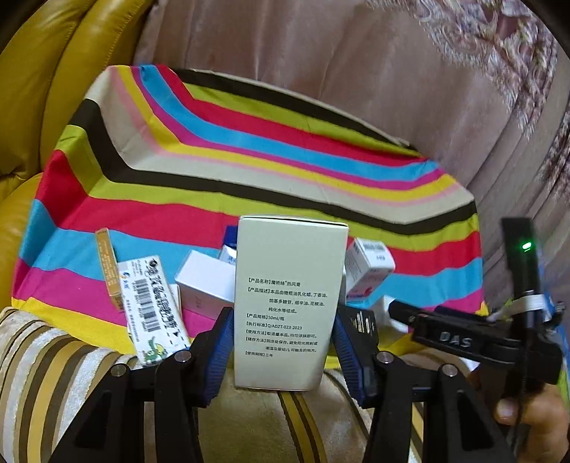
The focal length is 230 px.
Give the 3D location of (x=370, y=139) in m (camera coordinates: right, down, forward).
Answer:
(0.258, -0.283, 0.624)

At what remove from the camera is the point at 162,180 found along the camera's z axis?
0.313 metres

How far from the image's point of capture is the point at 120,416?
3.7cm

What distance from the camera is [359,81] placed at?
0.526 meters

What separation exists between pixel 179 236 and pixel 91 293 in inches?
4.75

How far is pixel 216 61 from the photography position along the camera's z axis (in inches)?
18.03

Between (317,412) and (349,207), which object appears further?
(349,207)

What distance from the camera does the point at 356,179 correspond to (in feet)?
1.851

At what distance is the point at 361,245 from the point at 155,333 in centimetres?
20.0

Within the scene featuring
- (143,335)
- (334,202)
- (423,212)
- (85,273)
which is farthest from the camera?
(423,212)

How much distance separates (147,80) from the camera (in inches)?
13.06

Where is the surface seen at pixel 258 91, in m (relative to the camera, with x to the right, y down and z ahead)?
(-0.068, -0.374, 0.526)

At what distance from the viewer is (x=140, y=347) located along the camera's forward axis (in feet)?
0.312

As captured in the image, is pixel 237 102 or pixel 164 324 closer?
pixel 164 324

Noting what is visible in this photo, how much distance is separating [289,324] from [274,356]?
19mm

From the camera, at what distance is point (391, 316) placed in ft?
0.612

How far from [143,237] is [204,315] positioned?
4.66 inches

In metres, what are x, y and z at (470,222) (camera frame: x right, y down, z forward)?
(0.454, -0.033, 0.429)

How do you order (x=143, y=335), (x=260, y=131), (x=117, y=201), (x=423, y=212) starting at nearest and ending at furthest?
(x=143, y=335) → (x=117, y=201) → (x=423, y=212) → (x=260, y=131)

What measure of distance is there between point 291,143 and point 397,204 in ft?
1.026

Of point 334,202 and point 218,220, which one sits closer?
point 218,220

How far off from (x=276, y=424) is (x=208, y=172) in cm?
36.4

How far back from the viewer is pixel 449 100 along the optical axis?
0.491 m
